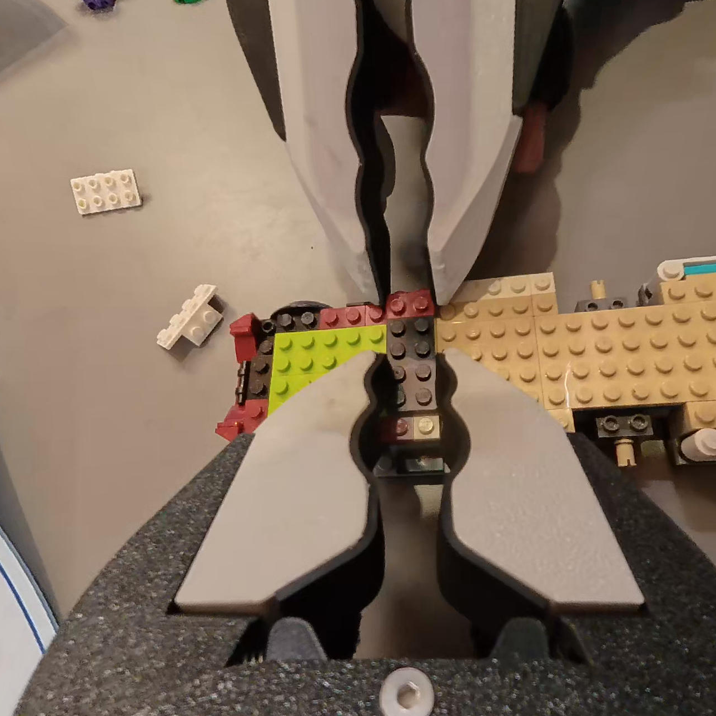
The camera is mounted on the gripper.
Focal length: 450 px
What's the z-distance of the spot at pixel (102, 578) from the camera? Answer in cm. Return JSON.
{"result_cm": 6.9}

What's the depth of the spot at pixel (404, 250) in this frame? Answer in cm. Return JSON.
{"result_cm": 19.3}

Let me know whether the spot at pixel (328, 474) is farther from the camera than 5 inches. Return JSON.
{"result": false}

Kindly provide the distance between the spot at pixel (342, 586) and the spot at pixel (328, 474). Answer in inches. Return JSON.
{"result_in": 0.8}

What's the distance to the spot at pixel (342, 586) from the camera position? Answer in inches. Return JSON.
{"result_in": 2.7}

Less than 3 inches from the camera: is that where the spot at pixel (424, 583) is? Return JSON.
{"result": false}

